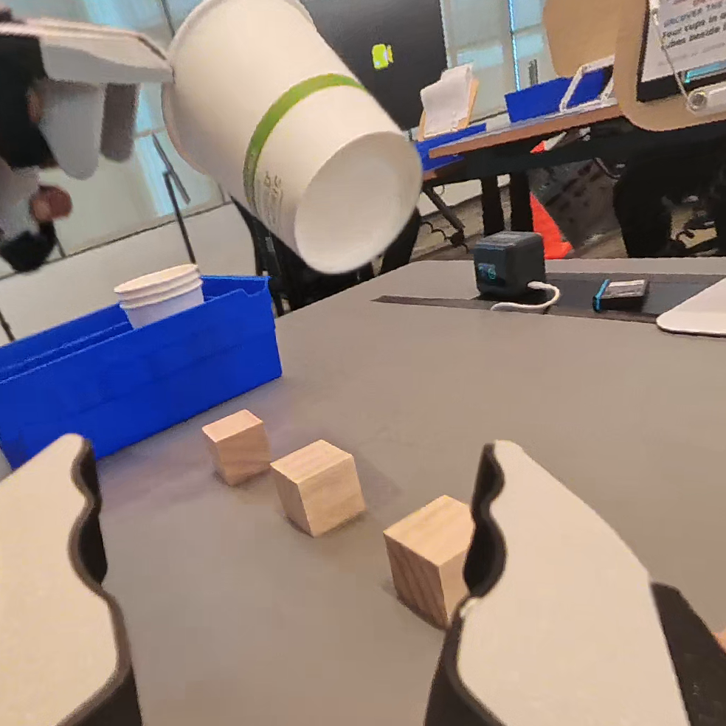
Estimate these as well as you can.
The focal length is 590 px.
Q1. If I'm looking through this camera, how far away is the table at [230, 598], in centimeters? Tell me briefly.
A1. Along the camera's viewing axis, the table at [230, 598] is 29.9 centimeters out.

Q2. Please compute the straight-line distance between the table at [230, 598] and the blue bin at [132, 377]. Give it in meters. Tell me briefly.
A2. Going straight from the table at [230, 598] to the blue bin at [132, 377] covers 0.296 meters.

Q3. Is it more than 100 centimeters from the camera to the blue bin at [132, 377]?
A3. No.

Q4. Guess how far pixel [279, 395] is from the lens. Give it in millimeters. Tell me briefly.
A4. From where the picture was taken, pixel [279, 395] is about 589 millimeters away.

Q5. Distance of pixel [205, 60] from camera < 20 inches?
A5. Yes.

